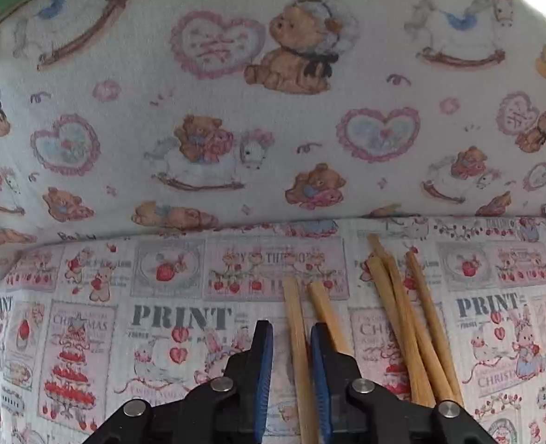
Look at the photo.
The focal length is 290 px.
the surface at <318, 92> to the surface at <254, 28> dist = 33 mm
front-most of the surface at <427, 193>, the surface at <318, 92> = the surface at <318, 92>
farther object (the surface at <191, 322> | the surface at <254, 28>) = the surface at <191, 322>
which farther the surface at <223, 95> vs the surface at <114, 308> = the surface at <114, 308>
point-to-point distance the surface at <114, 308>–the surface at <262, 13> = 150 mm
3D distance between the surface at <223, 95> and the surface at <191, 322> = 103 mm
